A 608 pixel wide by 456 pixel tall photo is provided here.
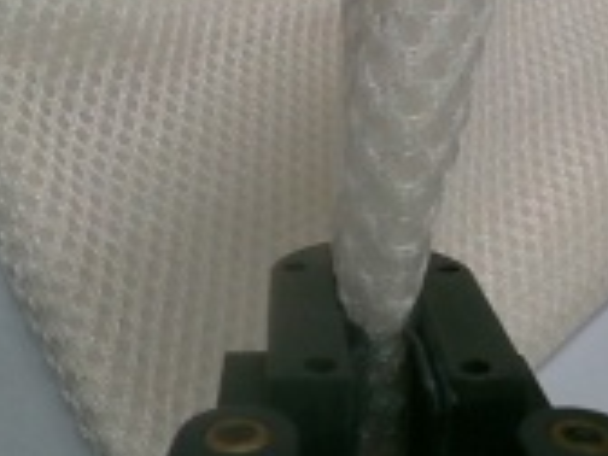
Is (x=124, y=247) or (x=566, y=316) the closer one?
(x=124, y=247)

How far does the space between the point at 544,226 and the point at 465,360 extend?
114 mm

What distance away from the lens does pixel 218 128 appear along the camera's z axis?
6.36 inches

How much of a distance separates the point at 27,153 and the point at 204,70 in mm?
48

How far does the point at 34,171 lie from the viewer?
0.430 feet

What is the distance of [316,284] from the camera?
0.319 ft

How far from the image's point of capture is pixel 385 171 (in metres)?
0.082

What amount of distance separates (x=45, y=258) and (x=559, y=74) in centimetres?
15.3

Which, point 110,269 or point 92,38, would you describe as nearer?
point 110,269

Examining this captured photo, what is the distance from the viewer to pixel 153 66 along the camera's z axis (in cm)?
16.3

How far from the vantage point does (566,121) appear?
20.8 centimetres

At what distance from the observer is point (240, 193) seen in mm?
154

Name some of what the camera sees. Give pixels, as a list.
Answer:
- mesh (392,356)

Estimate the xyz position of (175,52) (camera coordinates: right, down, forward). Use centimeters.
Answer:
(-2.7, -3.7, 16.7)

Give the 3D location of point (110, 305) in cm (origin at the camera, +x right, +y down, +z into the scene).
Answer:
(-3.0, 1.2, 12.2)

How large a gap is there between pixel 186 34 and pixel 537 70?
0.323ft

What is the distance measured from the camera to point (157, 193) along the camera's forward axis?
5.61 inches

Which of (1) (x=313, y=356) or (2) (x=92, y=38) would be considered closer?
(1) (x=313, y=356)
